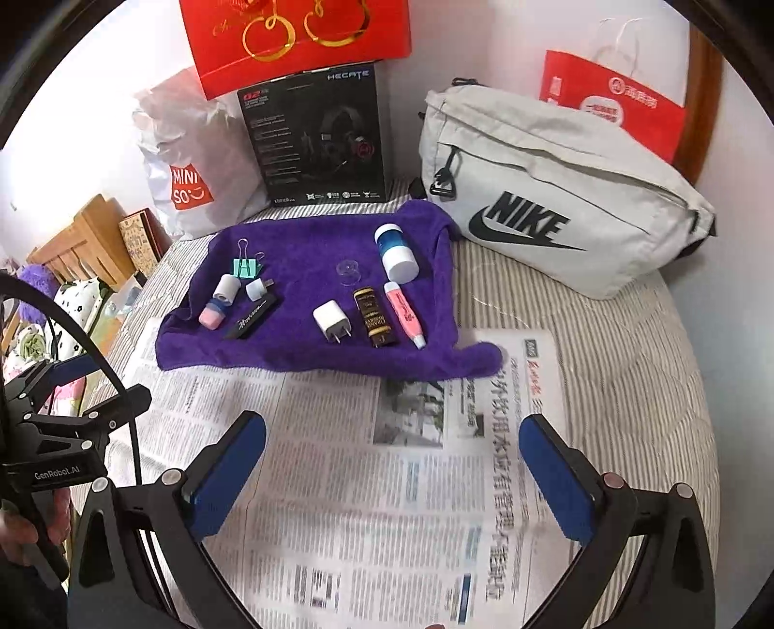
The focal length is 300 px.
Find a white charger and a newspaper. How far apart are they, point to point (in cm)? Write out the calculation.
White charger: at (332, 320), depth ≈ 28.8 cm
Newspaper: at (391, 503), depth ≈ 21.1 cm
Offset in the image plane ≈ 16.0 cm
Depth offset = 28.8 − 21.1 = 7.7 cm
Straight-line distance = √(offset in the image plane² + depth offset²) = √(16.0² + 7.7²) = 17.8 cm
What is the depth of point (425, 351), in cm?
25.0
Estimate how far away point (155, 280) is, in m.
0.41
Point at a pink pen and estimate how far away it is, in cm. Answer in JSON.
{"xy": [396, 298], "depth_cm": 31.5}
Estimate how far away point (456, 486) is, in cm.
21.6
